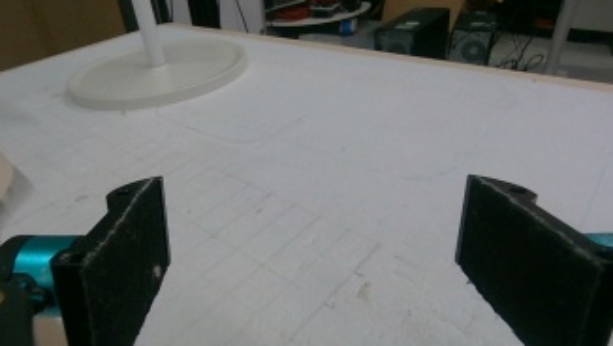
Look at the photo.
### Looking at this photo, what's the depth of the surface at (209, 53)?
49.3 centimeters.

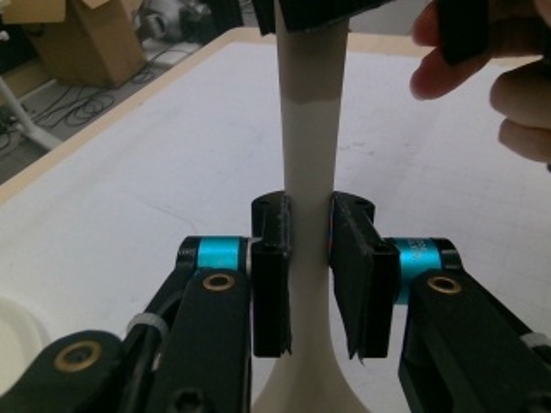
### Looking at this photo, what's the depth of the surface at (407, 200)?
28.9 centimeters.

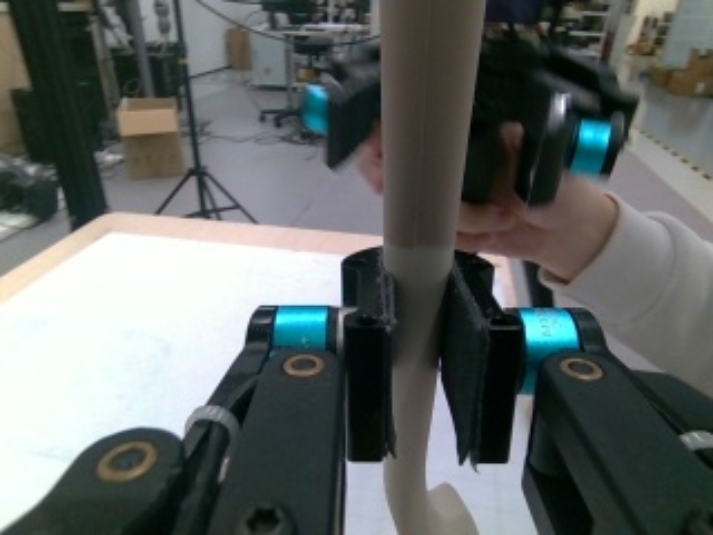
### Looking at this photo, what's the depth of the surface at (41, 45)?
115.8 centimeters.

